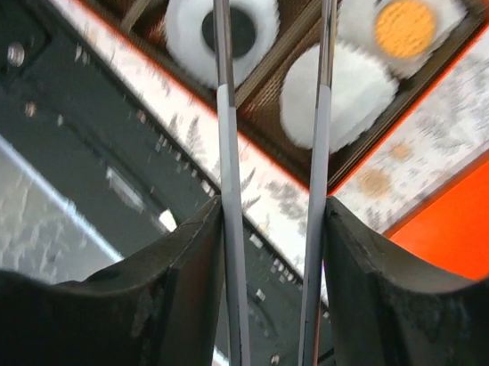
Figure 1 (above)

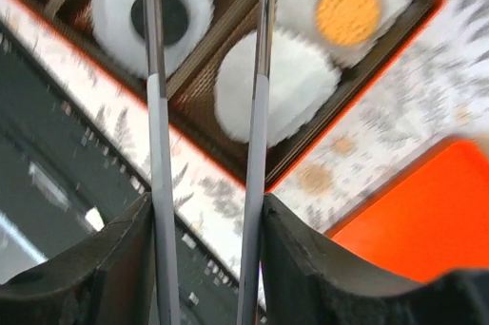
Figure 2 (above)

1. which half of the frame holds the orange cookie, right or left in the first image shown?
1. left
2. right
2.
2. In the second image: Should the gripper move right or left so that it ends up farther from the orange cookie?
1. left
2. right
1.
